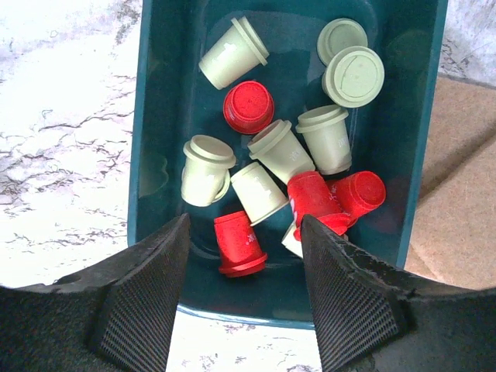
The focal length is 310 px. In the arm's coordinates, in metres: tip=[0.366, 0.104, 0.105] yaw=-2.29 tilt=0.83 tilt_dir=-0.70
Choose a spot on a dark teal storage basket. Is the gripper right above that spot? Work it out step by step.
Dark teal storage basket: at (178, 104)
Where the gripper would land: (244, 208)
Offset right in the picture ≈ -0.047 m
Offset up in the picture ≈ 0.075 m
Picture right, in the arm's axes = (cos(yaw), sin(yaw)) = (cos(-2.29), sin(-2.29)) = (-0.659, -0.752)
Picture up, in the arm's axes = (-sin(yaw), cos(yaw)) = (0.752, -0.659)
Move = offset right × picture right + offset up × picture up = -0.047 × (-0.659, -0.752) + 0.075 × (0.752, -0.659) = (0.087, -0.014) m
Target = tip + move = (0.366, 0.104) + (0.087, -0.014) = (0.453, 0.090) m
Length of the move = √(0.087² + (-0.014)²) = 0.088 m
Lined up (within 0.02 m)? 0.088 ≥ 0.02, so no
